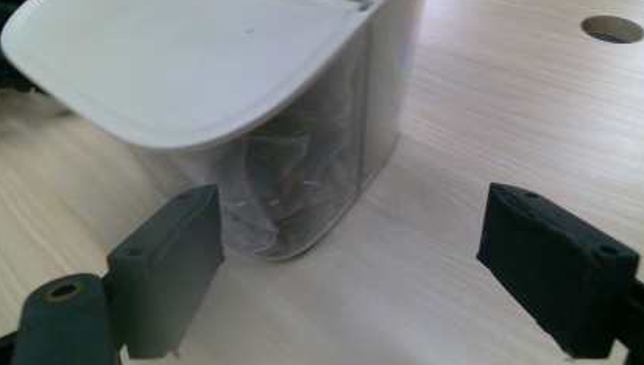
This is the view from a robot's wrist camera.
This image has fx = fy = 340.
Prompt: What is the distance between the camera and the lid @ (186, 64)? Reply in plain English.
Response: Close to 12 cm.

Prompt: Roughly how far is the lid @ (186, 64) from the surface at (166, 256) in the actual scene? Reply in plain English.
Response: It's about 8 cm.

Prompt: Which one is more in the foreground, the surface at (315, 28) or the surface at (440, 11)? Reply in plain English.
Response: Should be the surface at (315, 28).

Prompt: Depth to the surface at (463, 328), please. Reply in plain English.
Response: That's 17 cm.

Prompt: Between the surface at (315, 28) and the surface at (328, 64), what's the distance? Reply in plain English.
Response: Roughly 2 cm in a straight line.

Prompt: The surface at (328, 64) nearer to the lens than the surface at (385, 173)? Reply YES or NO.
Response: YES

